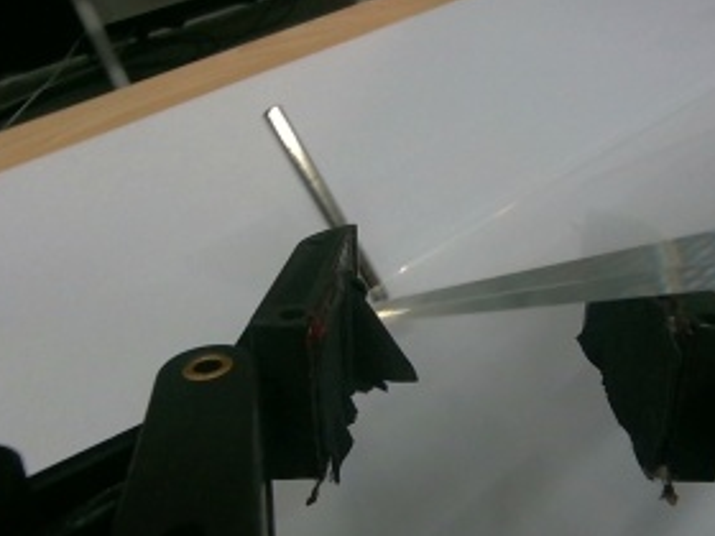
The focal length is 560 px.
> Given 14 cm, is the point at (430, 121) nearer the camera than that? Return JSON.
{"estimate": false}
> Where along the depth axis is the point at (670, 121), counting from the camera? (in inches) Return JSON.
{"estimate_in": 9.2}
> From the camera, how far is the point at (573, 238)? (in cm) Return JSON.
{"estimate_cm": 19.4}
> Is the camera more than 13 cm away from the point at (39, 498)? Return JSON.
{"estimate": false}
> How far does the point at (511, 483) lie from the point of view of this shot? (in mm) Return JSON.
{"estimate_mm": 139}
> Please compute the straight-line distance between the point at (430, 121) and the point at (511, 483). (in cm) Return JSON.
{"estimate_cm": 17.7}
